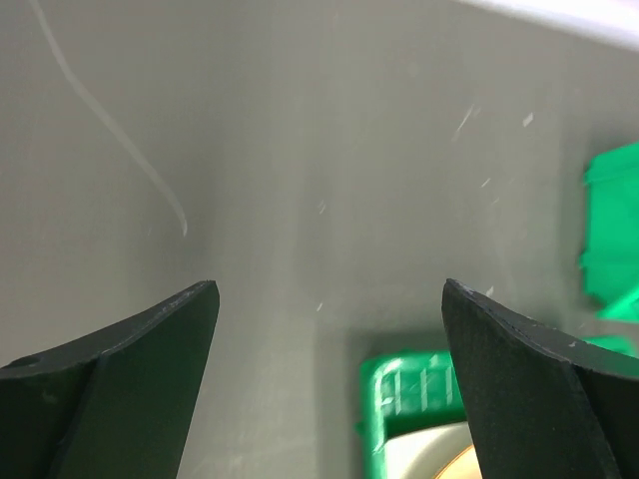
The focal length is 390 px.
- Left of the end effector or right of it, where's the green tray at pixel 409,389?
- Right.
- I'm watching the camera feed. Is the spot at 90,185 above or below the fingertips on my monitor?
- Above.
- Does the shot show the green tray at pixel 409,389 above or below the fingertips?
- Below.
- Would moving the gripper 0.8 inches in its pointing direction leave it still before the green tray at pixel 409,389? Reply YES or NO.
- YES.
